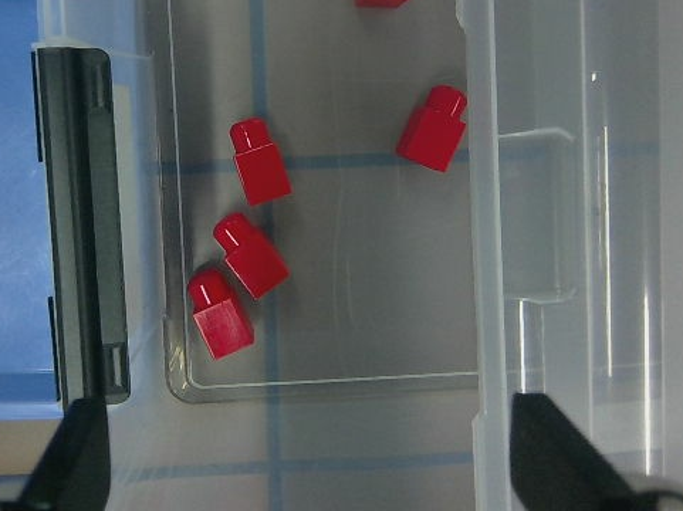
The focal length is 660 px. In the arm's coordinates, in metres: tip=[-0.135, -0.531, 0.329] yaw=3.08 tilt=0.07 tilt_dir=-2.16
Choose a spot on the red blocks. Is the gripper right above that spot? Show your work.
Red blocks: pixel (250, 253)
Going straight down, the gripper lands at: (260, 230)
Offset right in the picture ~ -0.008 m
Offset up in the picture ~ -0.015 m
Picture right, in the arm's axes = (cos(yaw), sin(yaw)) = (cos(3.08), sin(3.08)) = (-0.998, 0.062)
Picture up, in the arm's axes = (-sin(yaw), cos(yaw)) = (-0.062, -0.998)
Move = offset right * picture right + offset up * picture up = -0.008 * (-0.998, 0.062) + (-0.015) * (-0.062, -0.998) = (0.009, 0.014) m
Goal = tip + move = (-0.135, -0.531) + (0.009, 0.014) = (-0.126, -0.517) m
Distance to move = sqrt(0.009**2 + 0.014**2) = 0.017 m
Lined up (within 0.02 m)? 0.017 < 0.02, so yes
